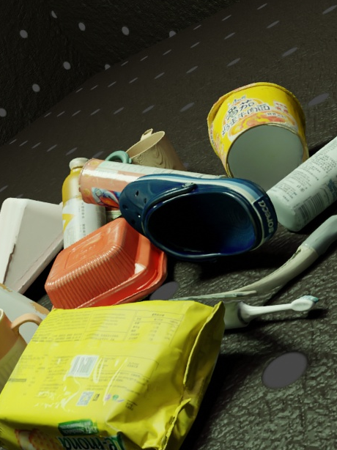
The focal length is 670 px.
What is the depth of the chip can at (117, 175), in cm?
94.8
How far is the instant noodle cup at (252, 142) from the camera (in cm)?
91.3
